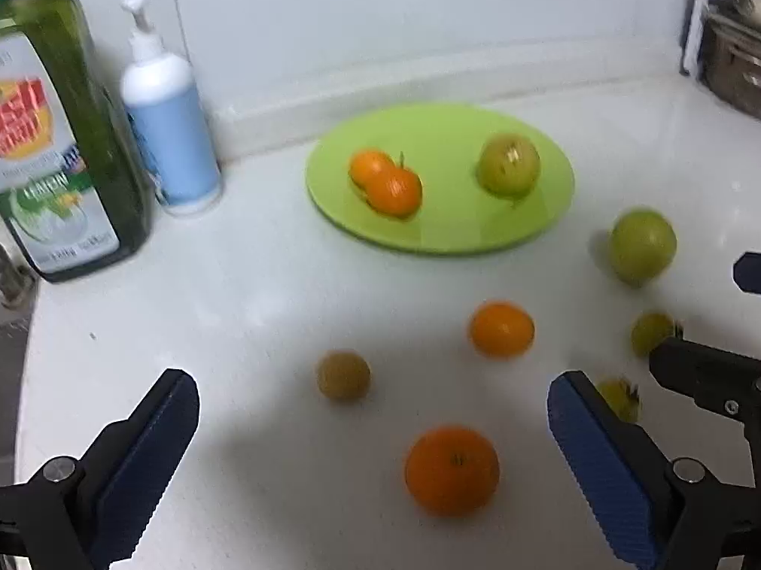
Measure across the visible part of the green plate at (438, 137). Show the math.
Real size ≈ 21.7 cm
Edge pixels: (306, 178), (573, 178)
Size in the image = 573 - 306 = 267 px
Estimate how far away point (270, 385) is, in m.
0.25
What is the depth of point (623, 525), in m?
0.06
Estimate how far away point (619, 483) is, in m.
0.07
